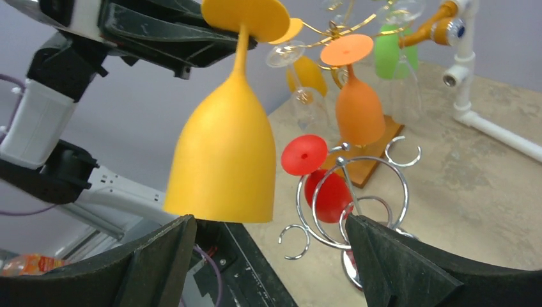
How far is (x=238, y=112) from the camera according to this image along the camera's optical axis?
20.4cm

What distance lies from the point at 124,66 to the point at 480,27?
842 millimetres

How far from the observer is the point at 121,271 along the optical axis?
3.07 inches

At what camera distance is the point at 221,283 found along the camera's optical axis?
633 mm

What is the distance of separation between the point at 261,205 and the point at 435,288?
0.480 feet

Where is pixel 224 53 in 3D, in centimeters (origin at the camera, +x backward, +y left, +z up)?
(-27.3, 5.1, 10.2)

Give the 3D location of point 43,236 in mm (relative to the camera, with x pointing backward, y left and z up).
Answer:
(-853, 725, -251)

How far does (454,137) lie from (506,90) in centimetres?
17.5

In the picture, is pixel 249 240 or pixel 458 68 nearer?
pixel 458 68

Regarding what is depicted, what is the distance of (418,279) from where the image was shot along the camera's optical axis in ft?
0.253

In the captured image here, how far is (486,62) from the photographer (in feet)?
2.171

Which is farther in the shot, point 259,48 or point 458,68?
point 259,48

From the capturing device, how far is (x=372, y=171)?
64.6 centimetres

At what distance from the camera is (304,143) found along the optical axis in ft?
1.428

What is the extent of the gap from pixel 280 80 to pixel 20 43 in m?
0.656

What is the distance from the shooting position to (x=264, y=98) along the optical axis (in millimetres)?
938

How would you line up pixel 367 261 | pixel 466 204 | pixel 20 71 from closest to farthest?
pixel 367 261
pixel 466 204
pixel 20 71
